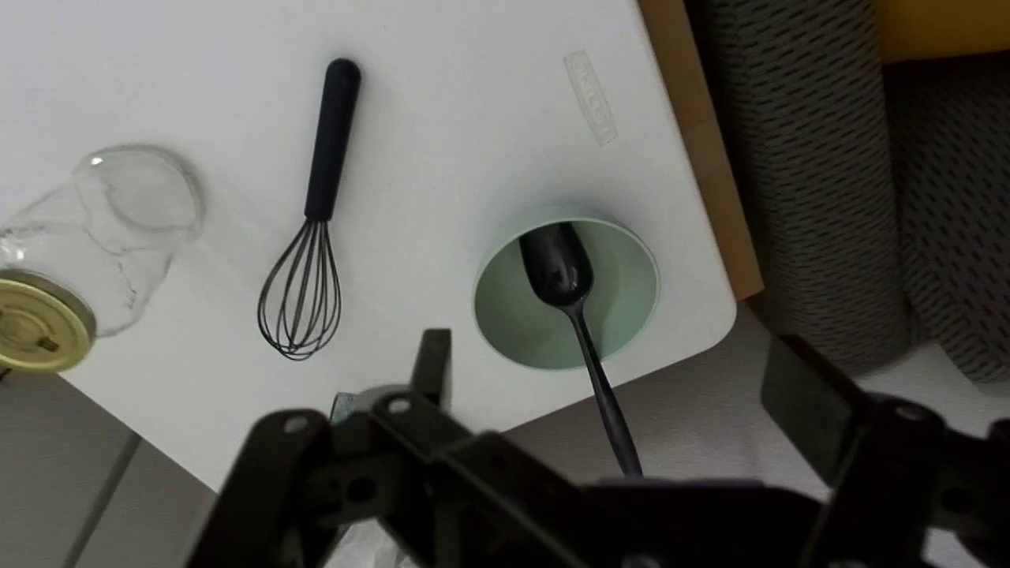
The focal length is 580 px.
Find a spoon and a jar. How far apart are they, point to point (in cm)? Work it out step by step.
Spoon: at (561, 277), depth: about 47.4 cm
Jar: at (102, 253), depth: about 33.8 cm
Gap across the image: about 28.0 cm
Depth gap = 47.4 - 33.8 = 13.6 cm
Total distance = sqrt(gap across the image^2 + depth gap^2) = sqrt(28.0^2 + 13.6^2) = 31.1 cm
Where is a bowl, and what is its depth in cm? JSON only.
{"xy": [518, 320], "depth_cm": 50.9}
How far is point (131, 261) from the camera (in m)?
0.38
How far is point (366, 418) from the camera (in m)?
0.11
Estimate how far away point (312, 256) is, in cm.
49.2
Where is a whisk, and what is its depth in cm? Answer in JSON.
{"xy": [323, 188], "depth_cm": 44.2}
